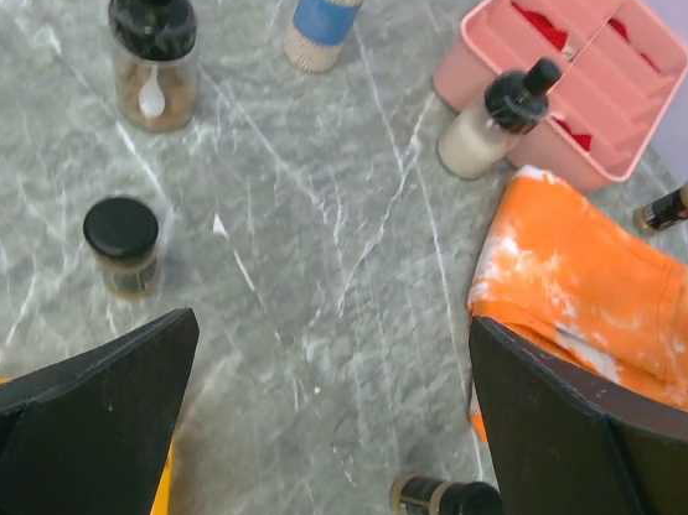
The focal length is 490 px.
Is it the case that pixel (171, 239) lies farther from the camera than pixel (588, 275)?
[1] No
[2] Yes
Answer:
[1]
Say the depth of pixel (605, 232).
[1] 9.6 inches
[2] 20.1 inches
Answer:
[2]
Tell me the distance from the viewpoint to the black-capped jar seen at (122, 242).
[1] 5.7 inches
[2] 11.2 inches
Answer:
[2]
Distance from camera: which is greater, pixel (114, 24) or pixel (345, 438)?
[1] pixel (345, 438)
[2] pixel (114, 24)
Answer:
[1]
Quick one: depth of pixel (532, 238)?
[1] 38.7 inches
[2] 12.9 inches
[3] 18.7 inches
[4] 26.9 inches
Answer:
[3]
